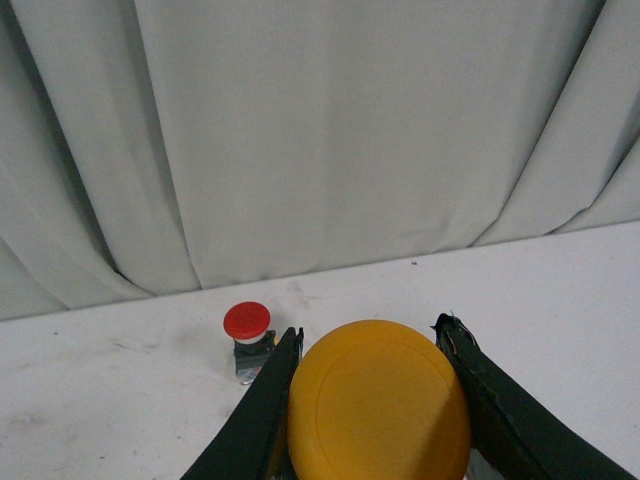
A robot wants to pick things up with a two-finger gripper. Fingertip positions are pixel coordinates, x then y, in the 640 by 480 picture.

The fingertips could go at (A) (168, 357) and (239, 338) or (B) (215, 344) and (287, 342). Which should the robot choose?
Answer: B

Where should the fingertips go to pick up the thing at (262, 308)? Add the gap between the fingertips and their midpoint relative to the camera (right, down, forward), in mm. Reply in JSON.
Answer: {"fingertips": [[216, 348], [284, 331]], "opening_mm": 60, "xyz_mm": [-60, 83, 347]}

